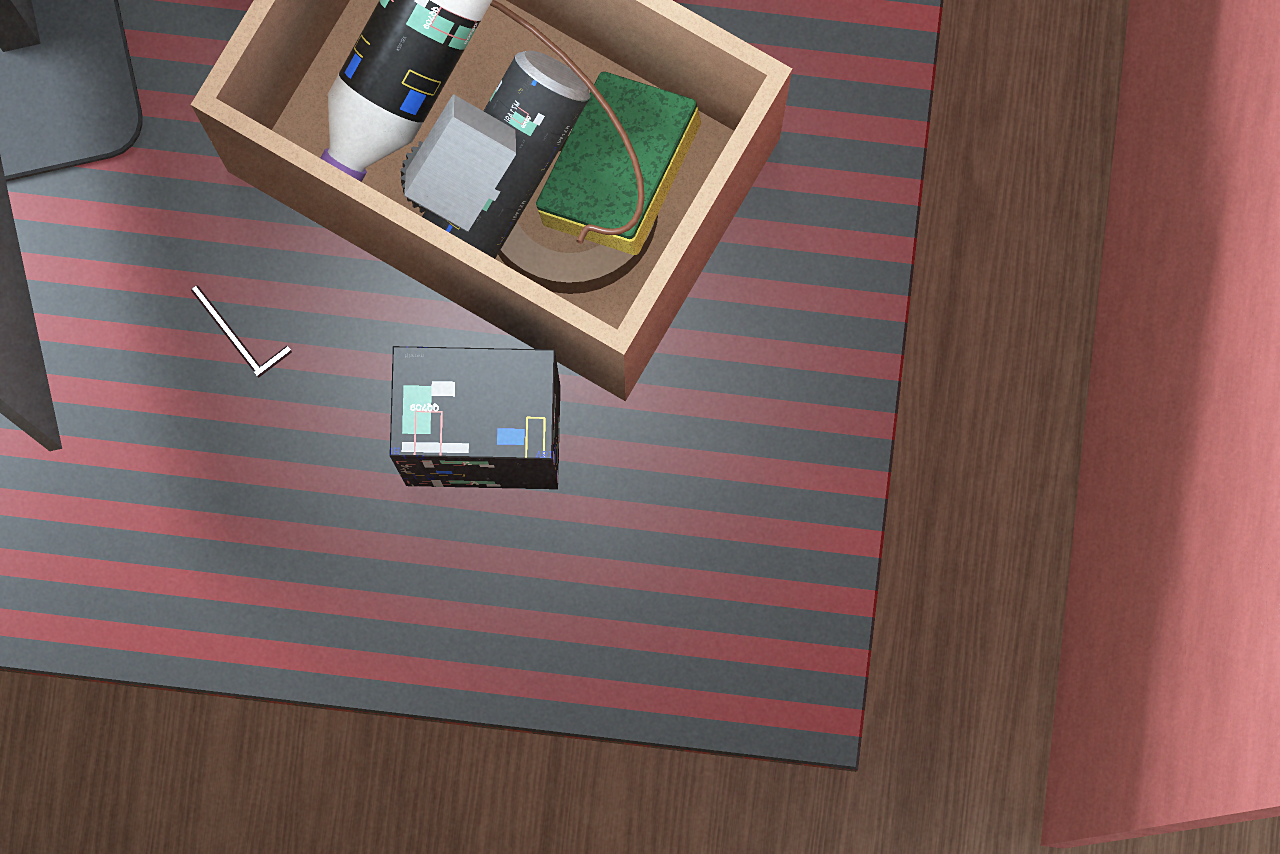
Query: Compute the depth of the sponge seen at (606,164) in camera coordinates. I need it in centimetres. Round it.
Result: 253 cm
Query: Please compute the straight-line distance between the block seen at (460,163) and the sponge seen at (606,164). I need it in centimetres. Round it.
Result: 13 cm
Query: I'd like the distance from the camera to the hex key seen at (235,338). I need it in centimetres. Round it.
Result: 261 cm
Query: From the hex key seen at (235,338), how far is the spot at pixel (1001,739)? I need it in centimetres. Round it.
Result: 107 cm
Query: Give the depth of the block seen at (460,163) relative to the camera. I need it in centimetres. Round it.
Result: 243 cm
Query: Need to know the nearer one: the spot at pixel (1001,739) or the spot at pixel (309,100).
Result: the spot at pixel (309,100)
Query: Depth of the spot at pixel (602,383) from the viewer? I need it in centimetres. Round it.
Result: 258 cm
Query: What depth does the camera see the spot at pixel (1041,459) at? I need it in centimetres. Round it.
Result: 348 cm
